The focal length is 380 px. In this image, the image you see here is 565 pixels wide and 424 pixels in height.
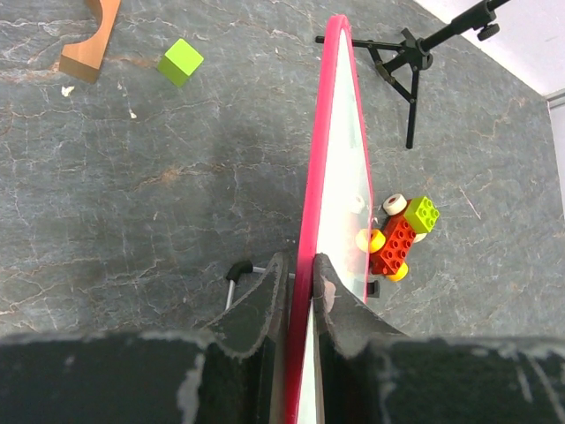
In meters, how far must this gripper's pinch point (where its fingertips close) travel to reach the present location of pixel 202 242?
0.196

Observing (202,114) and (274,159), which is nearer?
(202,114)

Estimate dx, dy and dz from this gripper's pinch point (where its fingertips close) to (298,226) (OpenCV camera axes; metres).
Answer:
(0.010, -0.004, 0.240)

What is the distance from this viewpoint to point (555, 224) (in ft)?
2.450

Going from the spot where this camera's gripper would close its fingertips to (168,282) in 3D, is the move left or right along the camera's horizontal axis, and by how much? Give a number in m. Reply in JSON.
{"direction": "left", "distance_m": 0.098}

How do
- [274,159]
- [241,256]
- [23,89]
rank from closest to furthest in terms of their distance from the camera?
[23,89] → [241,256] → [274,159]

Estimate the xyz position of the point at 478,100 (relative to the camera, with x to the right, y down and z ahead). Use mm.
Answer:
(346, -197, 651)

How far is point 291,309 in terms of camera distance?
0.295ft

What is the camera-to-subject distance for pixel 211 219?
0.338 meters

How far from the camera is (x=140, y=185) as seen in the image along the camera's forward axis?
1.020 feet

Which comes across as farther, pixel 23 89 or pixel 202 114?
pixel 202 114

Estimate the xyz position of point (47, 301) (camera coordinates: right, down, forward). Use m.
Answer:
(-0.158, 0.060, 0.264)

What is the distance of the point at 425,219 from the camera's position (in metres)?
0.433

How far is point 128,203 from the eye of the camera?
0.995 ft

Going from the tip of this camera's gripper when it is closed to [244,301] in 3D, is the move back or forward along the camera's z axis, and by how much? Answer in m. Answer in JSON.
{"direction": "back", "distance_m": 0.053}

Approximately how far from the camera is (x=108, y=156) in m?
0.301

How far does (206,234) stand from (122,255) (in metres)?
0.069

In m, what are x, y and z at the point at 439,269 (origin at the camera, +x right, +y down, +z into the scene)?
(0.212, 0.078, 0.503)

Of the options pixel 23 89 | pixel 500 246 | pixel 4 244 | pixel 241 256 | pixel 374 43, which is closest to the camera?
pixel 4 244

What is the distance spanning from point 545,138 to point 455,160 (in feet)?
1.262

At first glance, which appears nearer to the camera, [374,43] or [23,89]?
[23,89]

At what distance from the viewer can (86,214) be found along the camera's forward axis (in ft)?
0.938

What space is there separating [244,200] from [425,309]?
27.9 cm

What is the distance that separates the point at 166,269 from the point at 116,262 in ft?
0.121

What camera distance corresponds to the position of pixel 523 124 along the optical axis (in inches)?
29.12

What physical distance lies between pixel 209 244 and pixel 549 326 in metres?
0.660

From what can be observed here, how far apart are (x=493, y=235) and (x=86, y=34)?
0.601 m
